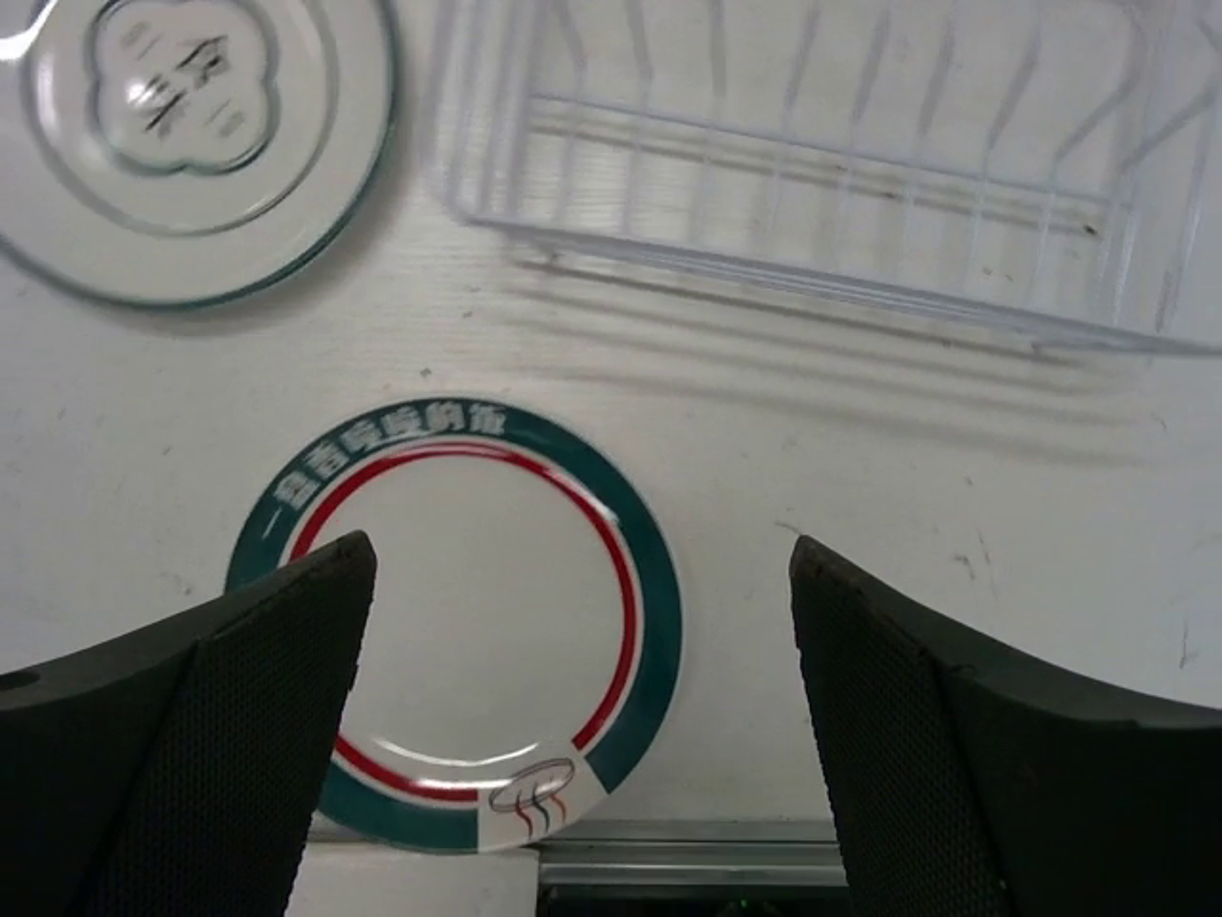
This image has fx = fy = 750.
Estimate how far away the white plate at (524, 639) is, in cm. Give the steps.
Actual span ≈ 19.7 cm
Edge pixels: (382, 409), (556, 827)
Span in the image = √((556 - 382)² + (827 - 409)²) = 453 px
Depth = focal length × actual span / span in the image = 750 × 19.7 / 453 = 32.6 cm
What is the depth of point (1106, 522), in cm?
35.8
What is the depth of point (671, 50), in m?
0.34
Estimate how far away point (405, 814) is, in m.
0.33
